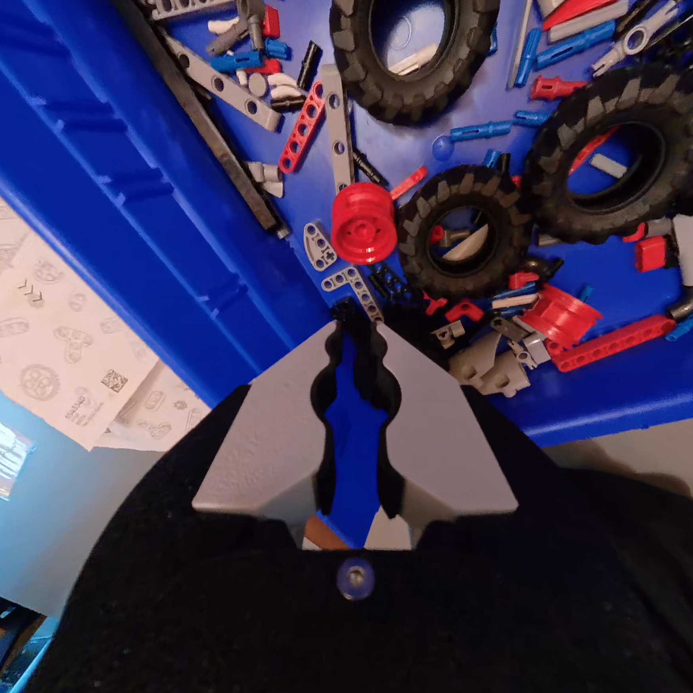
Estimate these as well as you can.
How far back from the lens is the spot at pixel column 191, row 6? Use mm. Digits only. 136
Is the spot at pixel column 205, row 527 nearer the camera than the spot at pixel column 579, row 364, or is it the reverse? spot at pixel column 205, row 527
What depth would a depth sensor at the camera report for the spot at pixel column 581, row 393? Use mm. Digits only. 159
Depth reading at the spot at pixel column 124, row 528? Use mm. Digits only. 61
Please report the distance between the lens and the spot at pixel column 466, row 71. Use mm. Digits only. 113
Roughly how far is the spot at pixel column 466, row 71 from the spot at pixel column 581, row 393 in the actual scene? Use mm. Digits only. 151
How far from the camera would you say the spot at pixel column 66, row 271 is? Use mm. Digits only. 175
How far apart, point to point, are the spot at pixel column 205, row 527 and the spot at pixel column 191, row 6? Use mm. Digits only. 188
